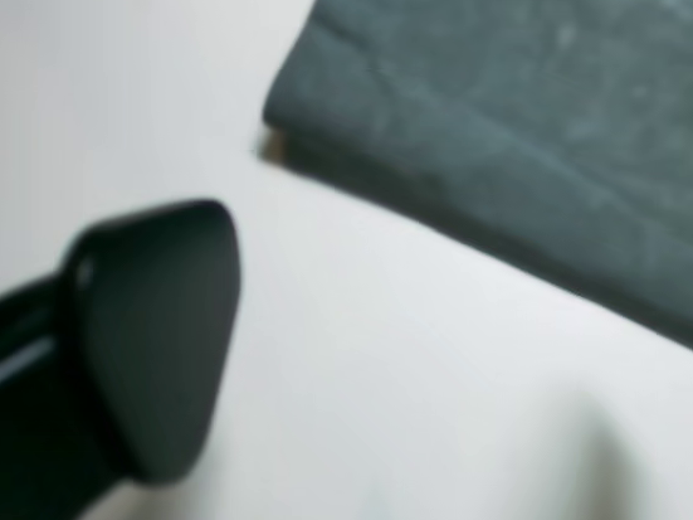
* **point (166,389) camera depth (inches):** 3.4
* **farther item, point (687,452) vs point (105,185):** point (105,185)
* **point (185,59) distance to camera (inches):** 7.9
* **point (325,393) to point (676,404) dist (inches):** 3.5
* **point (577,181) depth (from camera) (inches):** 6.6
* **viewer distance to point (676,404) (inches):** 6.1
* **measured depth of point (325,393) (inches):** 6.9
